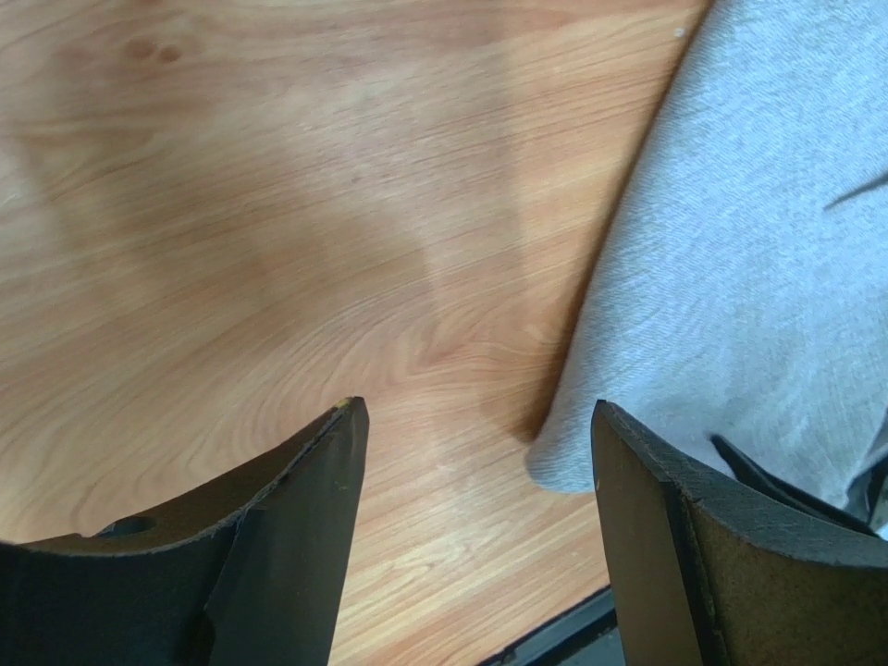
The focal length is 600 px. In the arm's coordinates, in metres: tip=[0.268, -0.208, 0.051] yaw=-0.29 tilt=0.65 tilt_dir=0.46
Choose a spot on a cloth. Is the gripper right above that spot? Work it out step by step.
Cloth: pixel (857, 114)
Going straight down, the gripper lands at: (409, 343)
Gap right in the picture ~ 0.190 m
Gap up in the picture ~ 0.061 m
Picture right, in the arm's axes = (cos(yaw), sin(yaw)) = (cos(-0.29), sin(-0.29)) = (0.958, -0.286)
Picture up, in the arm's axes = (-sin(yaw), cos(yaw)) = (0.286, 0.958)
Move = gap right * picture right + gap up * picture up = 0.190 * (0.958, -0.286) + 0.061 * (0.286, 0.958) = (0.199, 0.004) m
Target = tip + move = (0.268, -0.208) + (0.199, 0.004) = (0.467, -0.204) m
Length of the move = sqrt(0.199**2 + 0.004**2) = 0.199 m
Lined up (within 0.02 m)? 0.199 >= 0.02, so no
